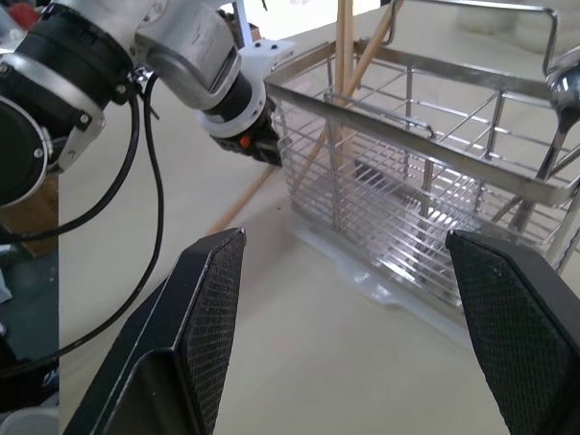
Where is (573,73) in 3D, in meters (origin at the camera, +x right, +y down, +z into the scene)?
(0.142, -0.072, 0.187)

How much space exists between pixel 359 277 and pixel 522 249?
222 mm

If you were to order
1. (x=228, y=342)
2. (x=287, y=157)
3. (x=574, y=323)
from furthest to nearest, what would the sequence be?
(x=287, y=157), (x=228, y=342), (x=574, y=323)

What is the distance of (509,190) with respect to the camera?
170 mm

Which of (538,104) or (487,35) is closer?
(538,104)

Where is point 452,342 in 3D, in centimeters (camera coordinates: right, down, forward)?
(10.7, 8.2, 24.7)

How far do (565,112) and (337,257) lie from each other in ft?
0.593

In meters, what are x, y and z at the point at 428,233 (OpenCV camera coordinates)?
(0.093, 0.011, 0.255)

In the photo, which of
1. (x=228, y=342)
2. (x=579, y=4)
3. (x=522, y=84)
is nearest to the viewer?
(x=228, y=342)

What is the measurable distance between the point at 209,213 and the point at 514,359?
0.333 m

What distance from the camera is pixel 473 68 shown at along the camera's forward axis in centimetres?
22.6

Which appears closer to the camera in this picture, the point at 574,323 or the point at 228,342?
the point at 574,323

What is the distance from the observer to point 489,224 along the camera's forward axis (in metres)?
0.199

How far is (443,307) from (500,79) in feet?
0.494

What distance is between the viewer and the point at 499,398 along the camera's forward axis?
0.242 feet

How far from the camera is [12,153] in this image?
210 millimetres

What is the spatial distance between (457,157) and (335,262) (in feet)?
0.510

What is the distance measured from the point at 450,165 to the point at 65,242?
1.215ft

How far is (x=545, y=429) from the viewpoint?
6.2 centimetres

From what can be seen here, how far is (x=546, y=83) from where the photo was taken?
202mm

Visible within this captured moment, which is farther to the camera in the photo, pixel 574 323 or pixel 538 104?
pixel 538 104

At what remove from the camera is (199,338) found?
0.064m

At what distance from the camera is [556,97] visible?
192 mm
